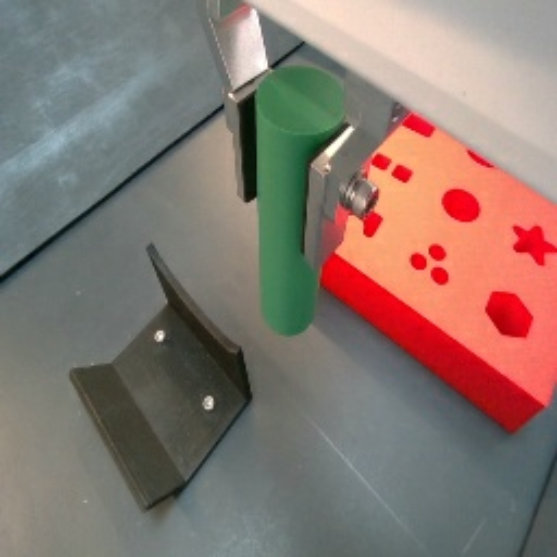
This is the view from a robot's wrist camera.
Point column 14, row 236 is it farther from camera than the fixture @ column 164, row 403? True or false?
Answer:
True.
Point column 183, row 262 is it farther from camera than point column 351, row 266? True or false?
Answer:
True.
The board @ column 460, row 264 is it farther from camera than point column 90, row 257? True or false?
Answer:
False.
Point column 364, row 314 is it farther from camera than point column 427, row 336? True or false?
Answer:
True.
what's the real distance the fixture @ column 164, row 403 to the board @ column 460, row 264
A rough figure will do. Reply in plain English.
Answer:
~283mm
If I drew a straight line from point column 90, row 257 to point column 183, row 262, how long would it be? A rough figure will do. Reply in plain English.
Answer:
I get 115mm.
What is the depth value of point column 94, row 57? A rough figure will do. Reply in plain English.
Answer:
About 435mm.
